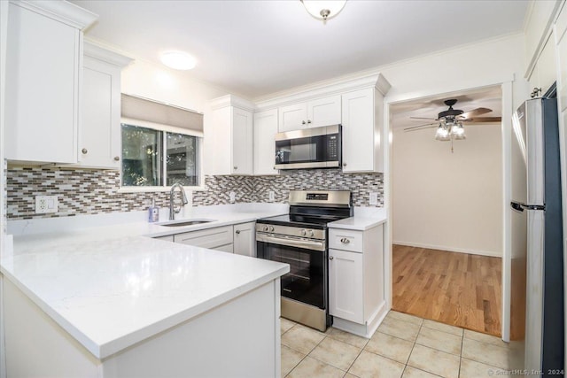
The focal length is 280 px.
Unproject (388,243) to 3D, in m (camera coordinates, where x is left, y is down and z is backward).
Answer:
(-1.04, 0.54, -2.75)

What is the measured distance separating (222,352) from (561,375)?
1424mm

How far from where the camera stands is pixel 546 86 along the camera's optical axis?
60.7 inches

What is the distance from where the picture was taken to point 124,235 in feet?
6.28

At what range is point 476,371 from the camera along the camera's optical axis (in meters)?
1.85

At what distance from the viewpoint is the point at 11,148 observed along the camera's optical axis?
55.7 inches

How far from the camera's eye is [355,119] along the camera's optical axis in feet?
8.59

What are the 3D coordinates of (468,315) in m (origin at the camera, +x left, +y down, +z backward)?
(-1.72, 1.18, -2.60)

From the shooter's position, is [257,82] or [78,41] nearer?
[78,41]

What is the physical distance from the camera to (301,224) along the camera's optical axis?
2.48 m

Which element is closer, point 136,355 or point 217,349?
point 136,355

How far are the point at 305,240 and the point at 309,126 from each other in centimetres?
120

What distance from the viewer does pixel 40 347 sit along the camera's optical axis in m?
0.92

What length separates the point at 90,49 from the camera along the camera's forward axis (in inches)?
74.0

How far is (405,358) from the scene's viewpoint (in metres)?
2.00

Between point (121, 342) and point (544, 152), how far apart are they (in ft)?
5.61

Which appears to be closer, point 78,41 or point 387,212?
point 78,41

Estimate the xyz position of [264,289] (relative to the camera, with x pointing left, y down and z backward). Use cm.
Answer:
(7, 37, -104)

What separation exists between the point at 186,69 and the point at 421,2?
203cm

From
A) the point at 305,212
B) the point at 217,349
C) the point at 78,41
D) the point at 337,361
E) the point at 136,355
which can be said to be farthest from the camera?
the point at 305,212

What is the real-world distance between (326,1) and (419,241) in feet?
16.0

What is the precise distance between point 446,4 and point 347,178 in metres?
1.63

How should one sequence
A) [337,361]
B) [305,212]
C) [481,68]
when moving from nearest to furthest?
1. [337,361]
2. [481,68]
3. [305,212]
